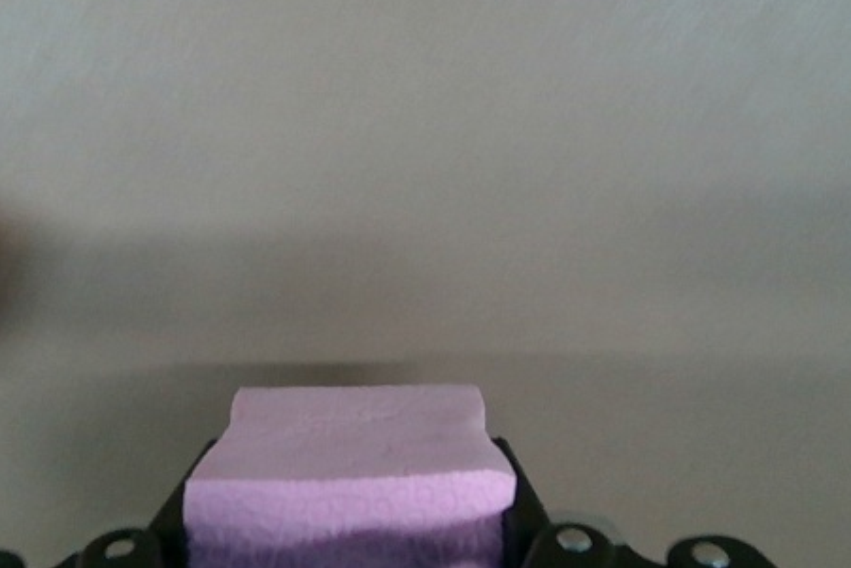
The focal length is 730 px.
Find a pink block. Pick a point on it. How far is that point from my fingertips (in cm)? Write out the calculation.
Where the fingertips would meet: pixel (360, 467), depth ≈ 16.4 cm
Pink block: pixel (342, 510), depth ≈ 11.6 cm
Forward = object depth - fingertip depth = 11.6 - 16.4 = -4.8 cm
Right of the fingertips ≈ 0.0 cm
Down from the fingertips ≈ -1.0 cm
Total distance = sqrt(forward^2 + right^2 + down^2) = sqrt((-4.8)^2 + 0.0^2 + (-1.0)^2) = 4.9 cm
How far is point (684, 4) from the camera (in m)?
0.228
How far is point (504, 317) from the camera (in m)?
0.242
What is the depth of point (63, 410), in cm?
25.7
